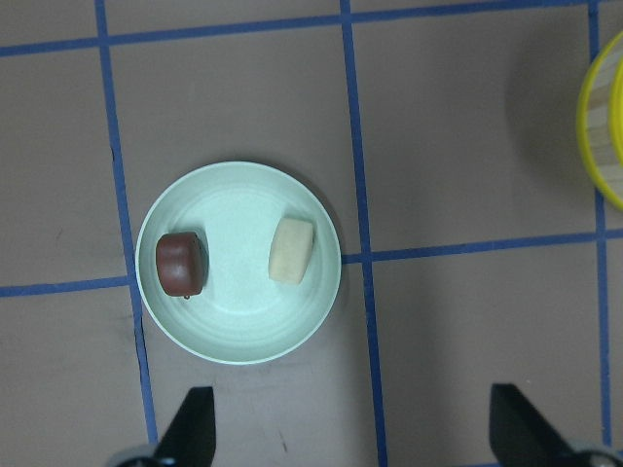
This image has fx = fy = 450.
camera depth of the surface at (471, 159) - 46 centimeters.
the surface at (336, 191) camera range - 46 centimeters.
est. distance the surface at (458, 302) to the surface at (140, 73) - 40 centimeters.
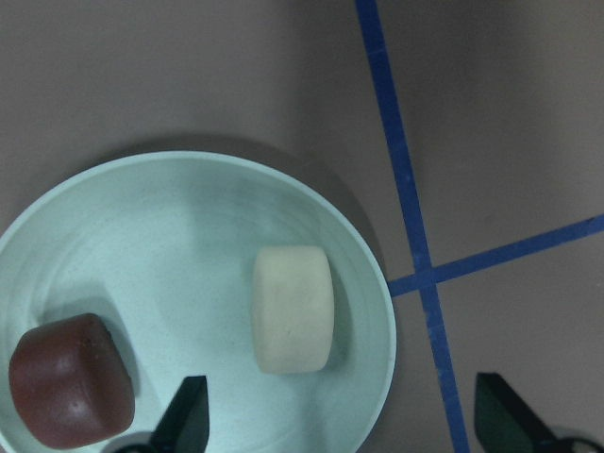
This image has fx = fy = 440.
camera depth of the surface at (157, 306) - 22 centimeters.
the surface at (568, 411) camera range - 28 centimeters.
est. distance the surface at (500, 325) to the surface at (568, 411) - 8 centimeters.
